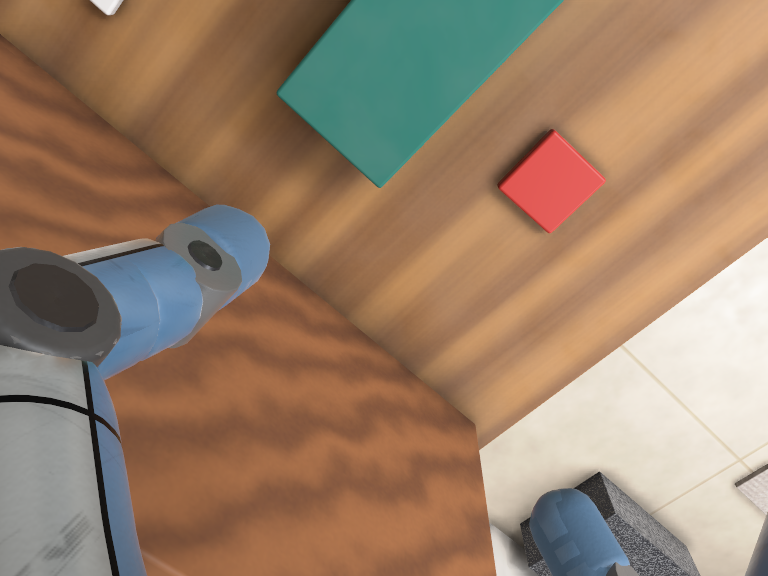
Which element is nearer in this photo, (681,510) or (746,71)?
(746,71)

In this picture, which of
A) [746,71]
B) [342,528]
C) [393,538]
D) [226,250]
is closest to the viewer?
[226,250]

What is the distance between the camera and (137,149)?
35.3 cm

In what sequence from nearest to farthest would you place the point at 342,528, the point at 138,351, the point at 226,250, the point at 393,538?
the point at 138,351 < the point at 226,250 < the point at 342,528 < the point at 393,538

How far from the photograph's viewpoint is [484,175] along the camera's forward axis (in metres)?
0.355

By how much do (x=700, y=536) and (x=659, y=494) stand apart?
0.614 ft

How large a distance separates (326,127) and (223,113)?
79 millimetres

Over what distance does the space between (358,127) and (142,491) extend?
0.189m

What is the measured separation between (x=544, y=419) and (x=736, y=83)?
1.158 metres

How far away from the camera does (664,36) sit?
318 millimetres

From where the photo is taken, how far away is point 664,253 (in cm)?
37.2

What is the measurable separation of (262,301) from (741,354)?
1.271m

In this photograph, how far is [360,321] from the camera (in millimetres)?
402

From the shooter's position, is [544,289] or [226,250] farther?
[544,289]

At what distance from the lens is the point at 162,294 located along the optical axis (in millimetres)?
77

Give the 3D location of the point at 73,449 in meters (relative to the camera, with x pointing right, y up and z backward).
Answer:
(-0.026, -0.014, -0.052)

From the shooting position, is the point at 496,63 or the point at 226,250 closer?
the point at 226,250

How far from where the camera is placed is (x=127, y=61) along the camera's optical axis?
336 millimetres

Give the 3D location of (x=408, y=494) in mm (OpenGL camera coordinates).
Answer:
(13, -107, -315)

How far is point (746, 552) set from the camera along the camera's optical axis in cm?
155.4

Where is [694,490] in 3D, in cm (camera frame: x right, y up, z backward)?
(74.7, -48.7, -147.0)

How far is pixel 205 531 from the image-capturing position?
21.1cm
